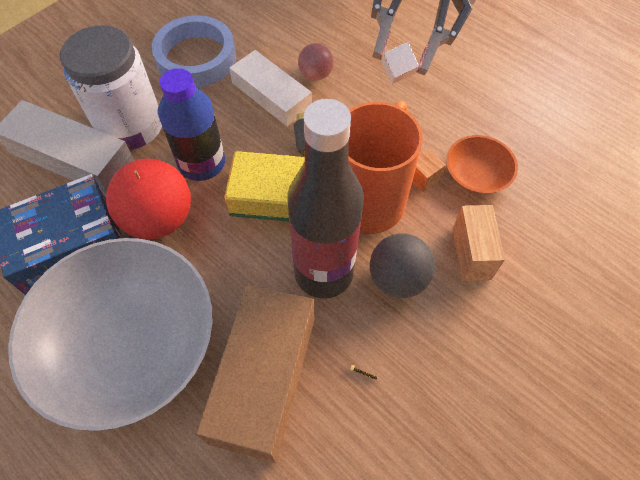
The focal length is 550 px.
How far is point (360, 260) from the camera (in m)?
0.560
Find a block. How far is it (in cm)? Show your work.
Location: (399, 63)
Opposite edges: (385, 69), (414, 56)
Span in the image = sqrt((414 - 385)**2 + (69 - 56)**2) = 32 px
Actual span ~ 3.2 cm
Distance = focal length * actual span / span in the image = 550 * 3.2 / 32 = 55.0 cm
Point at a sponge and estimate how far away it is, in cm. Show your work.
Location: (261, 185)
Opposite edges: (260, 218), (266, 154)
Span in the image = sqrt((266 - 260)**2 + (218 - 154)**2) = 64 px
Actual span ~ 6.8 cm
Distance = focal length * actual span / span in the image = 550 * 6.8 / 64 = 58.4 cm
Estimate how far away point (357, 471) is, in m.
0.466
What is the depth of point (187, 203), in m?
0.545
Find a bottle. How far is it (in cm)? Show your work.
Location: (190, 126)
Opposite edges: (165, 133), (214, 115)
Span in the image = sqrt((214 - 165)**2 + (133 - 115)**2) = 52 px
Actual span ~ 5.1 cm
Distance = focal length * actual span / span in the image = 550 * 5.1 / 52 = 53.9 cm
